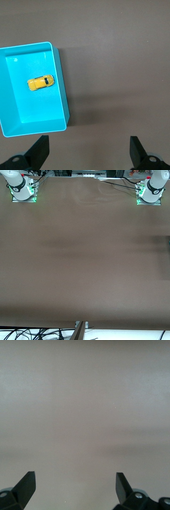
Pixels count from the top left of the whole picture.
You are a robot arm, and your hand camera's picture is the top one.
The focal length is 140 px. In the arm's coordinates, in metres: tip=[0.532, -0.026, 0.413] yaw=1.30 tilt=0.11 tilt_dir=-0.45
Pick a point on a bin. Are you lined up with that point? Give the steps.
Bin: at (64, 102)
Going straight down, the gripper lands at: (98, 82)
Gap right in the image ≈ -0.131 m
Gap up in the image ≈ -0.070 m
Image right, in the arm's axes = (cos(yaw), sin(yaw)) = (cos(1.30), sin(1.30)) = (0.267, 0.964)
Image up, in the arm's axes = (-sin(yaw), cos(yaw)) = (-0.964, 0.267)
Move = gap right * image right + gap up * image up = -0.131 * (0.267, 0.964) + (-0.070) * (-0.964, 0.267) = (0.033, -0.145) m
New position = tip + move = (0.532, -0.026) + (0.033, -0.145) = (0.565, -0.171) m
Distance to move = sqrt(0.033^2 + (-0.145)^2) = 0.149 m
Lined up (within 0.02 m)? 0.149 >= 0.02, so no
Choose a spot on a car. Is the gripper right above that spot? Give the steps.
Car: at (40, 82)
Going straight down, the gripper lands at: (98, 82)
Gap right in the image ≈ -0.222 m
Gap up in the image ≈ 0.009 m
Image right, in the arm's axes = (cos(yaw), sin(yaw)) = (cos(1.30), sin(1.30)) = (0.267, 0.964)
Image up, in the arm's axes = (-sin(yaw), cos(yaw)) = (-0.964, 0.267)
Move = gap right * image right + gap up * image up = -0.222 * (0.267, 0.964) + 0.009 * (-0.964, 0.267) = (-0.068, -0.212) m
New position = tip + move = (0.532, -0.026) + (-0.068, -0.212) = (0.464, -0.238) m
Distance to move = sqrt((-0.068)^2 + (-0.212)^2) = 0.223 m
Lined up (within 0.02 m)? 0.223 >= 0.02, so no
